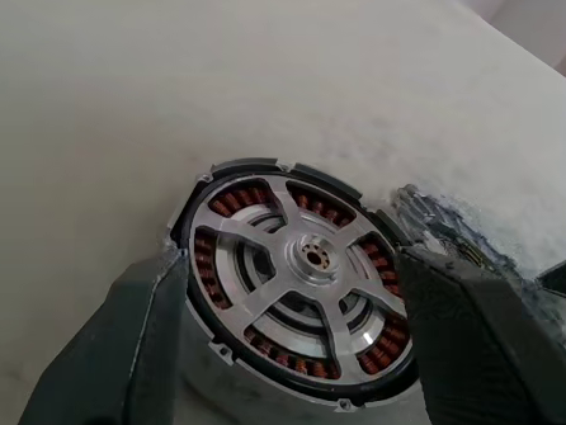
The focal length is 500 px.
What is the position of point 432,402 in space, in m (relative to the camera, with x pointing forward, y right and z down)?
(0.088, 0.026, 0.033)

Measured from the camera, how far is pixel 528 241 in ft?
0.878

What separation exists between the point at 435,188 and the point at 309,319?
0.151 meters

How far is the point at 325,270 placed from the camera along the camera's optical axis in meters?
0.154

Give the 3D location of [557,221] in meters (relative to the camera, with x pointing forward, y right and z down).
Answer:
(0.300, 0.157, 0.005)

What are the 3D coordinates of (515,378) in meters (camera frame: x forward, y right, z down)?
(0.064, 0.029, 0.021)

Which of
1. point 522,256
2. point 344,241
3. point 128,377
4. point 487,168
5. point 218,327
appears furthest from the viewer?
point 487,168

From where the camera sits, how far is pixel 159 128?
0.702 feet

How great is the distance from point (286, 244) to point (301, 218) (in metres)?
0.016

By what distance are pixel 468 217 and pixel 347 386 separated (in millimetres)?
153

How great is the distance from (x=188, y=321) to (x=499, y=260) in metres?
0.166

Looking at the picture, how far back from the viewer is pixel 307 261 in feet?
0.504

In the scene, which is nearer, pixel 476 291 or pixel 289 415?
pixel 476 291

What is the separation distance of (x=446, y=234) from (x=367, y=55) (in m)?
0.179

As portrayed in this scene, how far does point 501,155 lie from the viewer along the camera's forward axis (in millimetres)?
334

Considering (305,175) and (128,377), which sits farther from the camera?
(305,175)

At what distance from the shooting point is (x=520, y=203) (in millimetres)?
297

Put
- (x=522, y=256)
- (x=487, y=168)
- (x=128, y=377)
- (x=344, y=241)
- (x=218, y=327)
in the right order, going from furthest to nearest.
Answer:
(x=487, y=168), (x=522, y=256), (x=344, y=241), (x=218, y=327), (x=128, y=377)

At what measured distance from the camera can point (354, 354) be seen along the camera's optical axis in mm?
141

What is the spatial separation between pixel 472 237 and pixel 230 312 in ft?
0.502

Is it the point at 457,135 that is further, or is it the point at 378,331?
the point at 457,135

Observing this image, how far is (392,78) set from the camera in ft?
1.166

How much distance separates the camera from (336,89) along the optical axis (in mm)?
311
